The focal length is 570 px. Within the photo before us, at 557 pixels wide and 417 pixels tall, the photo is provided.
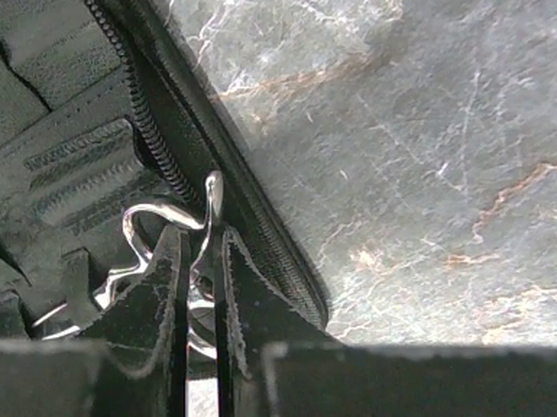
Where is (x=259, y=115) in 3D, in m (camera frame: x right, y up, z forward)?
(-0.005, 0.022, 0.135)

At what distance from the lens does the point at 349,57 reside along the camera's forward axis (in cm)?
11.7

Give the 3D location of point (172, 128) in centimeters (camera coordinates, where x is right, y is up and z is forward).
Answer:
(-2.7, 2.1, 14.4)

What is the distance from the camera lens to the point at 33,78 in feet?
0.524

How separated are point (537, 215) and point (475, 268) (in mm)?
20

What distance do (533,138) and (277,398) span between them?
0.085 metres

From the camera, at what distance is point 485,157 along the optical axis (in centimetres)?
11.7

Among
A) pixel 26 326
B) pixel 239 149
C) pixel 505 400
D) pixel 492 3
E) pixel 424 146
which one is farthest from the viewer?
pixel 26 326

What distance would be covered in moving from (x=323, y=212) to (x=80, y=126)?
0.077 m

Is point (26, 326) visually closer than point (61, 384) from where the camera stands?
No

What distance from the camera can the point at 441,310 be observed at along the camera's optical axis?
0.143 meters

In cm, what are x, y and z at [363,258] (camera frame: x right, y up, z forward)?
(2.1, -1.2, 14.5)

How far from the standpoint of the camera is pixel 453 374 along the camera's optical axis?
35mm

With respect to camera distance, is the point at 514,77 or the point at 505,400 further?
the point at 514,77

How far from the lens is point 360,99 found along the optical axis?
0.121 meters

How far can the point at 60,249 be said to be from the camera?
0.206 metres

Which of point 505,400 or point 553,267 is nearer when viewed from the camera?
point 505,400

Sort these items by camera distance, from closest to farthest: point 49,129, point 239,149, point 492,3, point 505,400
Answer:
point 505,400 < point 492,3 < point 239,149 < point 49,129

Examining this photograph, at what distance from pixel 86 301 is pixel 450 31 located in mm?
158

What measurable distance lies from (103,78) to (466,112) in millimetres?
94

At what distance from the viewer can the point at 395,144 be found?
12.4 cm

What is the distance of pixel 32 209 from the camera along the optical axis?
0.636ft

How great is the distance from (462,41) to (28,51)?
0.386 feet
